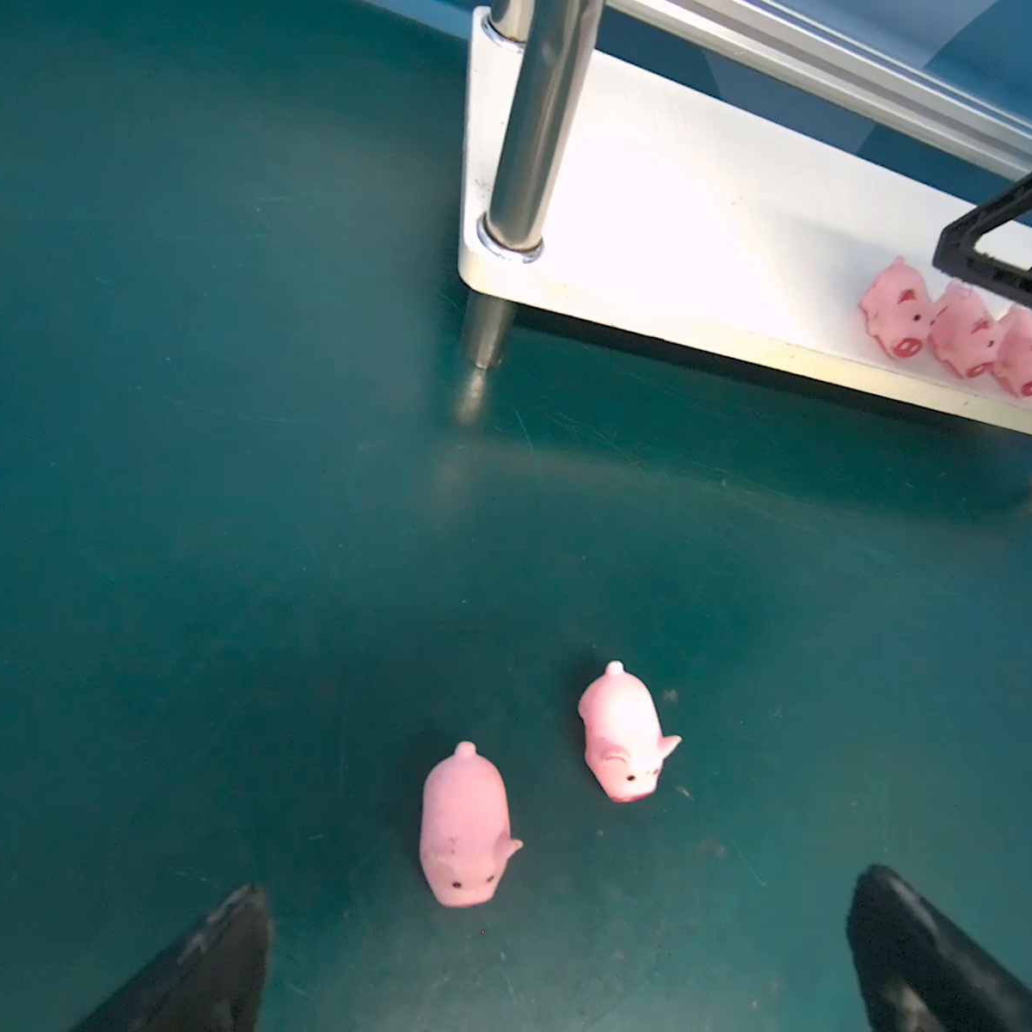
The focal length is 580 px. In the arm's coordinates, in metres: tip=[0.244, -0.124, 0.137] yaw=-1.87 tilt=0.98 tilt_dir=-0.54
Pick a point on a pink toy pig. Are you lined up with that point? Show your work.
Pink toy pig: at (468, 844)
Where the gripper would land, going straight down: (437, 896)
Gap right in the picture ≈ 0.007 m
Gap up in the picture ≈ 0.014 m
Picture right, in the arm's axes = (cos(yaw), sin(yaw)) = (cos(-1.87), sin(-1.87)) = (-0.295, -0.956)
Picture up, in the arm's axes = (-sin(yaw), cos(yaw)) = (0.956, -0.295)
Move = gap right · picture right + gap up · picture up = 0.007 · (-0.295, -0.956) + 0.014 · (0.956, -0.295) = (0.011, -0.011) m
New position = tip + move = (0.244, -0.124) + (0.011, -0.011) = (0.255, -0.135) m
Distance to move = √(0.011² + (-0.011)²) = 0.016 m
Lined up (within 0.02 m)? 0.016 < 0.02, so yes
